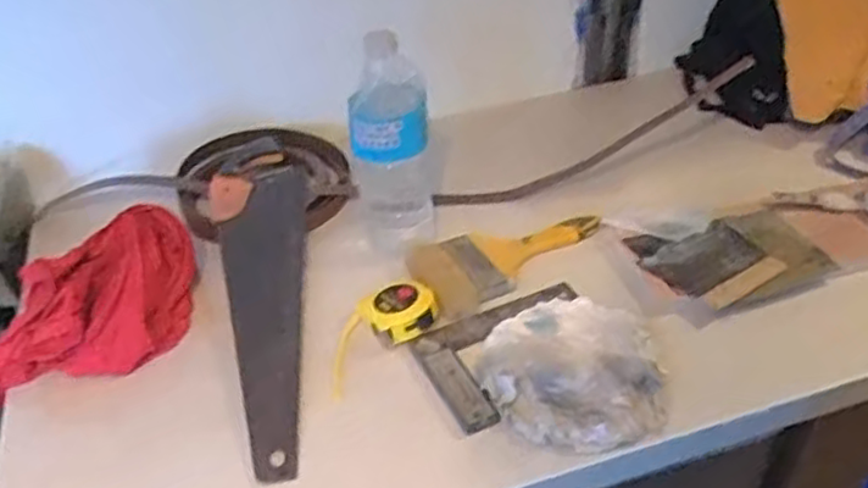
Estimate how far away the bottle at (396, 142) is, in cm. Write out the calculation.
Endpoints: (383, 29), (396, 255)
Physical size ≈ 24.0 cm
Size in the image = √((396 - 383)² + (255 - 29)²) = 226 px
Focal length ≈ 770 px
Depth = focal length × physical size / size in the image = 770 × 24.0 / 226 = 81.8 cm
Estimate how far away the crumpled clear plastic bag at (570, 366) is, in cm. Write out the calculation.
Endpoints: (474, 372), (663, 372)
Physical size ≈ 17.6 cm
Size in the image = 663 - 474 = 189 px
Depth = focal length × physical size / size in the image = 770 × 17.6 / 189 = 71.7 cm
